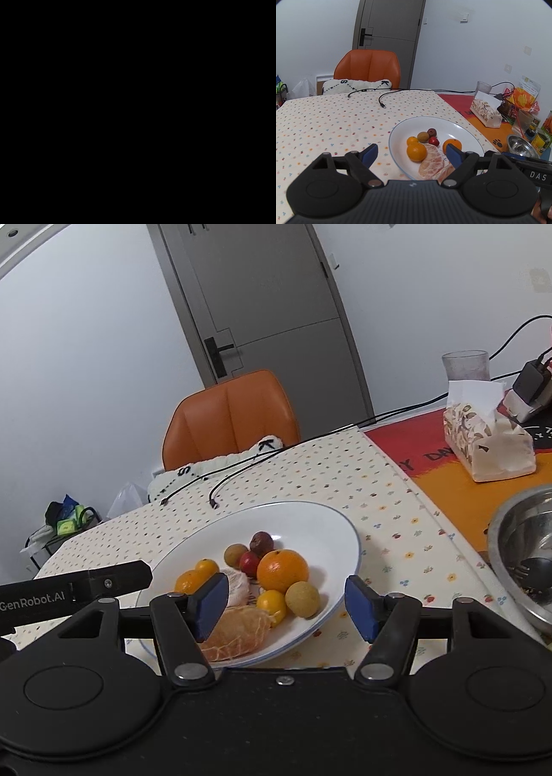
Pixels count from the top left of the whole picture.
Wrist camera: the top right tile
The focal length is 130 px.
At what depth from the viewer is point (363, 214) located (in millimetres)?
36

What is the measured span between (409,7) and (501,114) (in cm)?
169.9

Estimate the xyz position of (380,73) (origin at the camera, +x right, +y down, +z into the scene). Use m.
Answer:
(-0.222, -0.280, 0.828)

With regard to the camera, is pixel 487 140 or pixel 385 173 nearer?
pixel 385 173

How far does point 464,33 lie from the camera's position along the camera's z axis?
0.900 meters

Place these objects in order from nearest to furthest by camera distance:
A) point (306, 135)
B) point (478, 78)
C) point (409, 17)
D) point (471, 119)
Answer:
point (306, 135) < point (471, 119) < point (478, 78) < point (409, 17)

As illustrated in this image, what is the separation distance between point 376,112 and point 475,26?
1040 millimetres

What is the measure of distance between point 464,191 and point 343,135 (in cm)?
29.0

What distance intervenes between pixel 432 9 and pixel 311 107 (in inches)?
66.75

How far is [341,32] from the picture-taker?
113.6 cm

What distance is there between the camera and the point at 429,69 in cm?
145.1

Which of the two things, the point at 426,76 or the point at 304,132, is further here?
the point at 426,76

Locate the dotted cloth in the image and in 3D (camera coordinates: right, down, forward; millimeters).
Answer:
[327,120], at (-238, 16, 303)

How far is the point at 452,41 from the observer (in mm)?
1053

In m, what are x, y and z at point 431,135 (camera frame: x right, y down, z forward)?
(0.044, 0.048, 0.297)

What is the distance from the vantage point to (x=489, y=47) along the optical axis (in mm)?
718

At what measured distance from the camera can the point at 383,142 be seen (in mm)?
280

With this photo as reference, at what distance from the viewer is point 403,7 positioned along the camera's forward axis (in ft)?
4.107

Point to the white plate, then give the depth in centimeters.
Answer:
(471,136), 29.2 centimeters
